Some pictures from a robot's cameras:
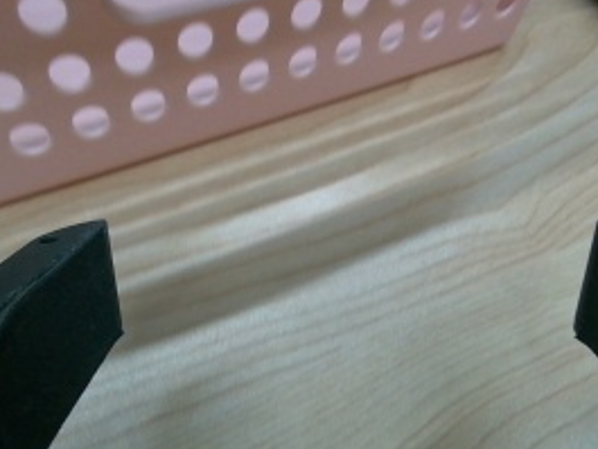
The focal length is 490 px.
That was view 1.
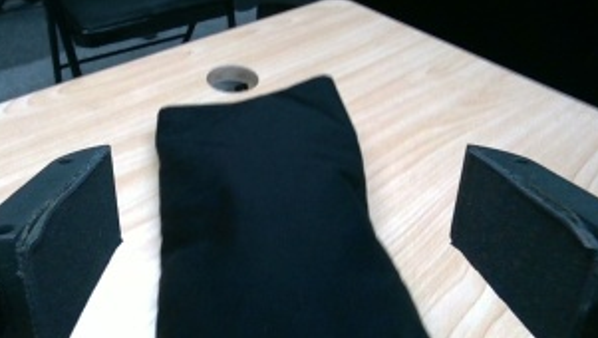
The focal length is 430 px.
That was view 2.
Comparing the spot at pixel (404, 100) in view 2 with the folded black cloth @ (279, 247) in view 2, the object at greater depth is the spot at pixel (404, 100) in view 2.
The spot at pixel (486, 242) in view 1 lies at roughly 5.4 in from the camera.
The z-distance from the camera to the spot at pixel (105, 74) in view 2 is 15.4 in.
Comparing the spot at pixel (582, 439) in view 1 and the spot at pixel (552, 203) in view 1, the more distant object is the spot at pixel (552, 203) in view 1.
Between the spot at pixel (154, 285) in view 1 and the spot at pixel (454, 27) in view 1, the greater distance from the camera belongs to the spot at pixel (454, 27) in view 1.
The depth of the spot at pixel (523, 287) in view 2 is 3.4 in.
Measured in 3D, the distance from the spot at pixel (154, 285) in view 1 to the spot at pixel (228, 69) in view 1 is 2.4 in.
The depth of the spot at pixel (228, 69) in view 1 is 5.2 in.
